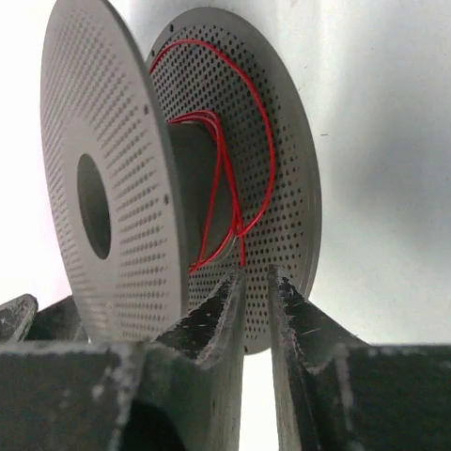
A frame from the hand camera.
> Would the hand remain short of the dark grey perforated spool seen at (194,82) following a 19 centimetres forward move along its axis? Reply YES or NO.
NO
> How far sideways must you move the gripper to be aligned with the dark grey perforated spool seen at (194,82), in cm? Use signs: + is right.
-3.5
